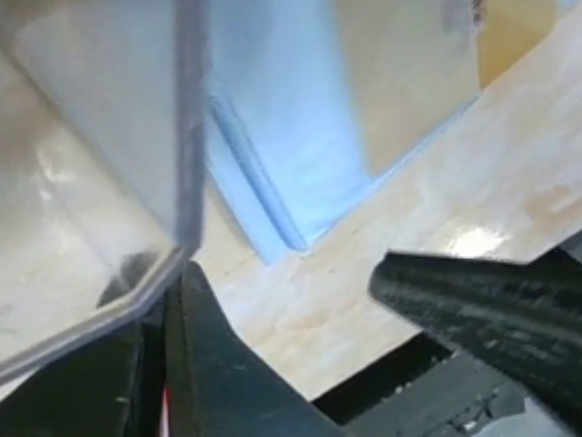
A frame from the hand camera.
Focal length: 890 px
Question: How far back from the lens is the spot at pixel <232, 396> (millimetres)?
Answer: 88 millimetres

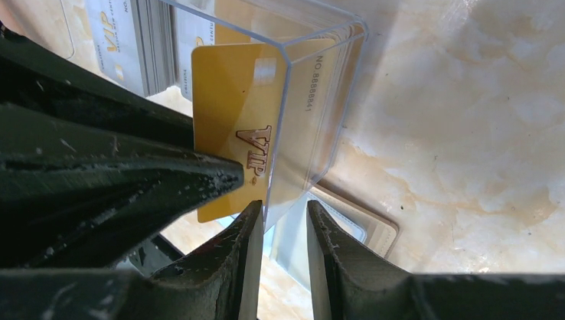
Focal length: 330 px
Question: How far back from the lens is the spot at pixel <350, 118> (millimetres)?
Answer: 173 millimetres

